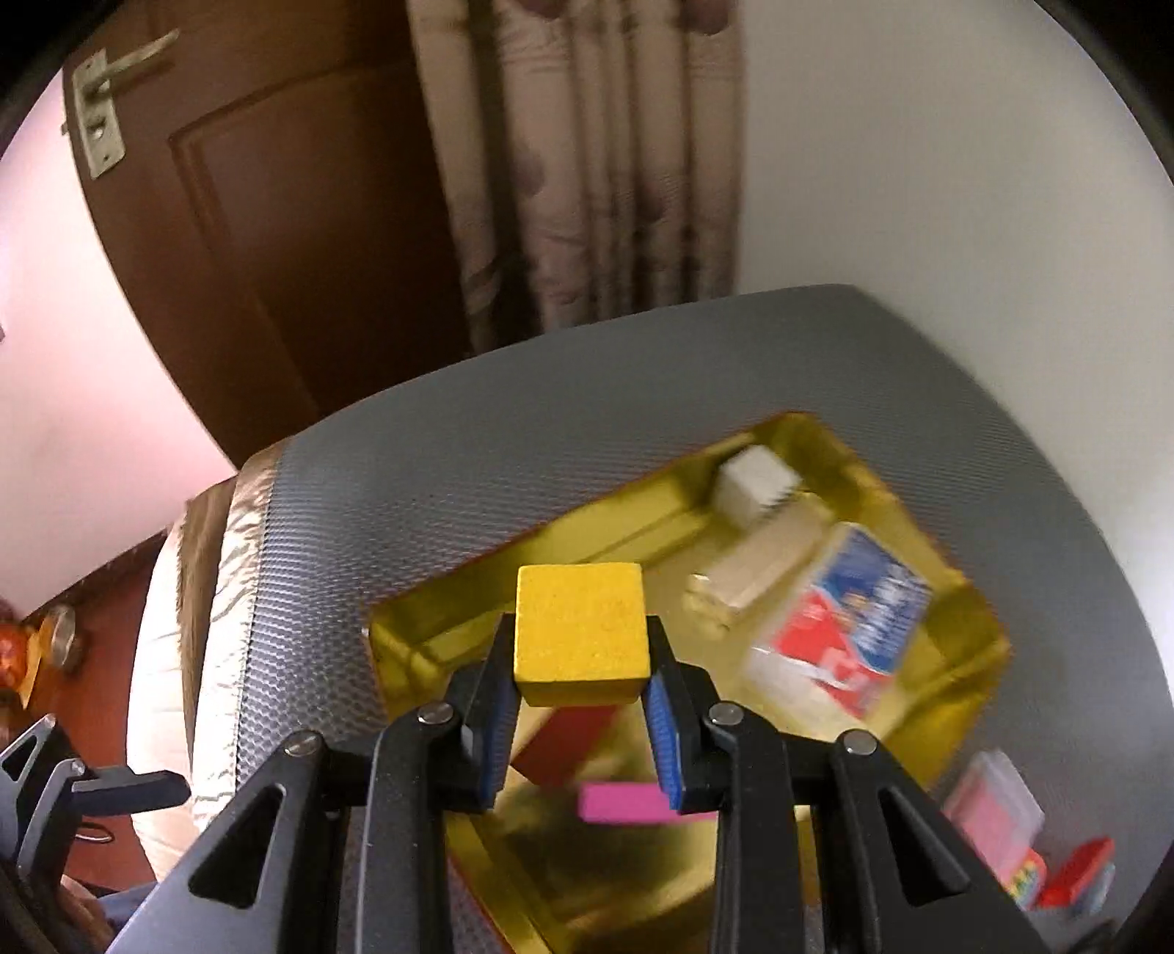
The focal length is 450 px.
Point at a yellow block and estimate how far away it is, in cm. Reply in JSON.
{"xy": [580, 630], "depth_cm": 10.1}
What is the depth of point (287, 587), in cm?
21.6
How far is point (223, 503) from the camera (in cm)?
28.5
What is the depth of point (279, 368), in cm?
44.3
